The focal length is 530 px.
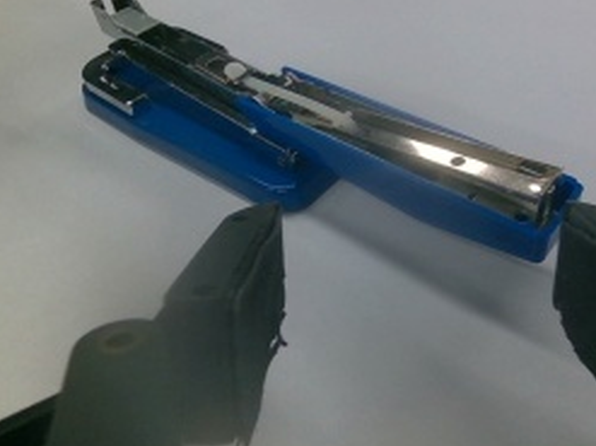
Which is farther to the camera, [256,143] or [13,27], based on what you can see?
[13,27]

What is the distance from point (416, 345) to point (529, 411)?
1.33 inches

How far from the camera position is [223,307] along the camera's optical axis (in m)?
0.07

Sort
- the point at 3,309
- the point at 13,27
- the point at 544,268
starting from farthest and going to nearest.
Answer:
the point at 13,27
the point at 3,309
the point at 544,268

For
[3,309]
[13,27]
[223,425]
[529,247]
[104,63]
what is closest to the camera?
[223,425]

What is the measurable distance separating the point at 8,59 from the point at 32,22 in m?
0.04

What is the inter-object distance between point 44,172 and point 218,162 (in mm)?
75

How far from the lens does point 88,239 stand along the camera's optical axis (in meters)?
0.19

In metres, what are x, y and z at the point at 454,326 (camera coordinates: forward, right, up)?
(0.146, 0.045, -0.030)

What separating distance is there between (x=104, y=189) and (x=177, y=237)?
4.3 centimetres

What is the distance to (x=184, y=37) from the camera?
220 mm

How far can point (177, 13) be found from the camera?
11.93 inches

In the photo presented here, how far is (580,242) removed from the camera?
0.08 m

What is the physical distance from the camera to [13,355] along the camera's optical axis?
166 mm

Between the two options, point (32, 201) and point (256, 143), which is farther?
point (32, 201)

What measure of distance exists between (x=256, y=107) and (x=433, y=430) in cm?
11.4

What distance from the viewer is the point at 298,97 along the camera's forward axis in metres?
0.18

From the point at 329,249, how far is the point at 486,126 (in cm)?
8.5

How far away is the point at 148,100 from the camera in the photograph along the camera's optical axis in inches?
8.86

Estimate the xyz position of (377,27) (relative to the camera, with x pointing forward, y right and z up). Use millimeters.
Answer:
(264, 41, 101)

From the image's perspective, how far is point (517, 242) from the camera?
0.13 meters

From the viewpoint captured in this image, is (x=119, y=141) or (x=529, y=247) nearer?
(x=529, y=247)

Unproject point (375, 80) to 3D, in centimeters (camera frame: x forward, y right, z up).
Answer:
(23.3, 3.5, 6.4)
